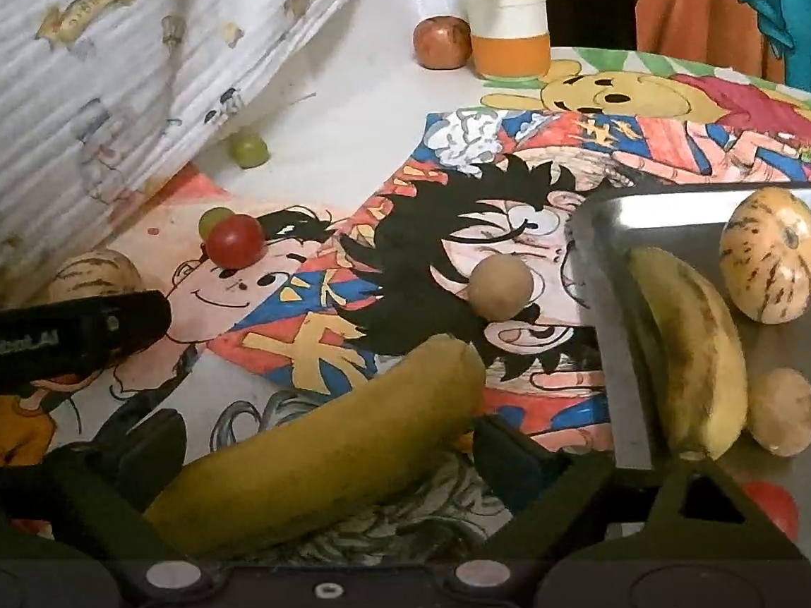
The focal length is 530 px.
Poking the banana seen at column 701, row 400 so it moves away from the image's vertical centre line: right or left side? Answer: left
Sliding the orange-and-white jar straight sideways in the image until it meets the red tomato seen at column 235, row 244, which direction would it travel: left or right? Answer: left
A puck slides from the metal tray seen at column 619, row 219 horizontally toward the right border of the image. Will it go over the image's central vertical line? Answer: no
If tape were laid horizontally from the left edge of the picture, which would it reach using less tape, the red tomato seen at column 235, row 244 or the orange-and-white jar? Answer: the red tomato
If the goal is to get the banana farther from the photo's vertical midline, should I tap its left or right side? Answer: left
